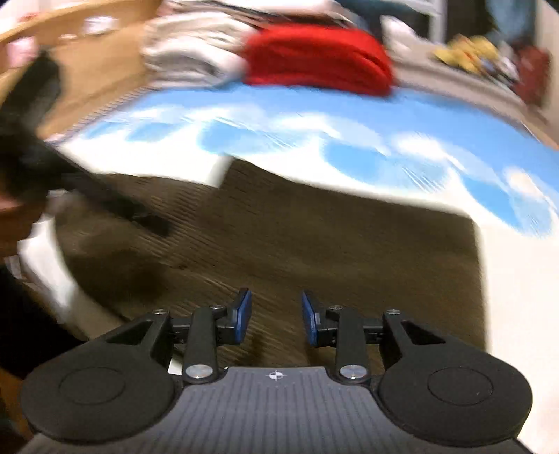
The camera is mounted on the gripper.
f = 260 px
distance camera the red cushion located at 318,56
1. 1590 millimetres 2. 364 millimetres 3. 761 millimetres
3. 761 millimetres
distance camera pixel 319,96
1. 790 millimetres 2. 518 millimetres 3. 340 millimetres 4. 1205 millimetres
1. 790 millimetres
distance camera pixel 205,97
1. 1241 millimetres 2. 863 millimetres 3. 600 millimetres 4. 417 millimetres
2. 863 millimetres
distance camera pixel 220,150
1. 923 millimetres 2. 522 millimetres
2. 522 millimetres
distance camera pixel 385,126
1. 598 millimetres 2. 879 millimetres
1. 598 millimetres
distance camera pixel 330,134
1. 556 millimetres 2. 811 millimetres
1. 556 millimetres
